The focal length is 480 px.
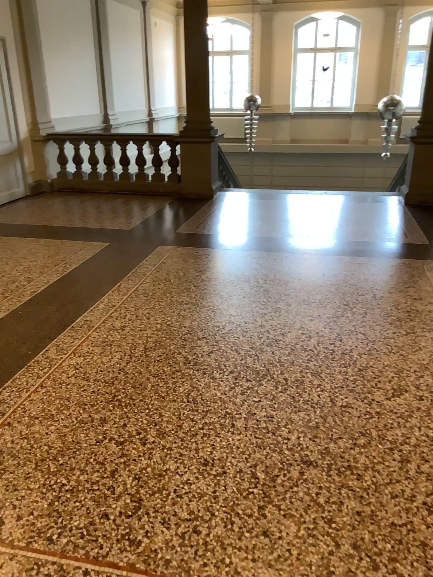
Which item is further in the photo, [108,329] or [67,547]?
[108,329]

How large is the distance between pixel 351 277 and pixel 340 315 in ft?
2.59

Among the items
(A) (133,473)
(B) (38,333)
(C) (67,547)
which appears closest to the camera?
(C) (67,547)

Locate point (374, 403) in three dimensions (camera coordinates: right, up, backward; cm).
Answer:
(81, -62, -243)

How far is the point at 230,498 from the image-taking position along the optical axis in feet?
6.14

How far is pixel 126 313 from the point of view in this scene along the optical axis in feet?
11.3

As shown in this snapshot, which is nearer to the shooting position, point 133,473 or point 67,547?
point 67,547

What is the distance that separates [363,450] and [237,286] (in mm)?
2004

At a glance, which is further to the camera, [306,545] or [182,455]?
[182,455]

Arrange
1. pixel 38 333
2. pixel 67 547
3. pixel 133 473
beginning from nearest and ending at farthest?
1. pixel 67 547
2. pixel 133 473
3. pixel 38 333

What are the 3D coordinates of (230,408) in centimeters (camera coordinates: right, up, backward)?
(7, -64, -242)

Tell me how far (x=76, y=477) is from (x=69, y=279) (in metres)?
2.38

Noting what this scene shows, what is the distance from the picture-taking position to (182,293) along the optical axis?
379 cm

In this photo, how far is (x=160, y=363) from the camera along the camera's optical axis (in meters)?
2.83

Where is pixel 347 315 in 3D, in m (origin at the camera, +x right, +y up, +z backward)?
(0.93, -0.24, -3.39)

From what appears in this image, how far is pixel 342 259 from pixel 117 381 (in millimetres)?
2651

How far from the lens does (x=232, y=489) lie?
1912mm

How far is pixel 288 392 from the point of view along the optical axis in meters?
2.54

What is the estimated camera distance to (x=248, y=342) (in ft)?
9.98

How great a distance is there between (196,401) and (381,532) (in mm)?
1061

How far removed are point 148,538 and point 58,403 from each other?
3.24 ft

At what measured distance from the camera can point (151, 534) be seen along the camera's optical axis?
1717 mm

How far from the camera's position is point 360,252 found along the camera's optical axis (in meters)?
4.67
